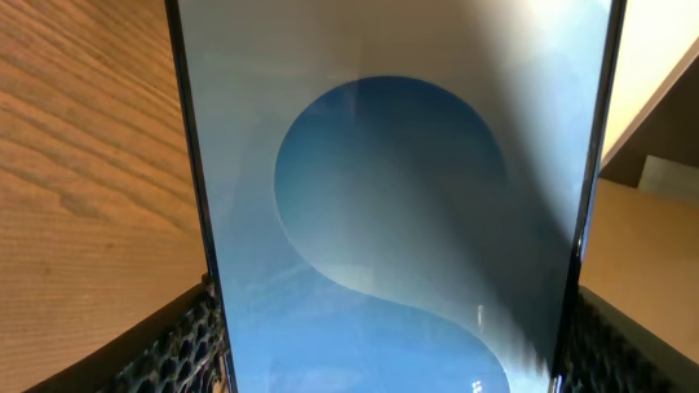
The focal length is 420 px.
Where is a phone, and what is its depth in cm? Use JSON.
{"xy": [396, 52], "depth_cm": 7.4}
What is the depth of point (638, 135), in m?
0.790
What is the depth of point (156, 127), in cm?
29.2
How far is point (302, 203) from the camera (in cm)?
8.2
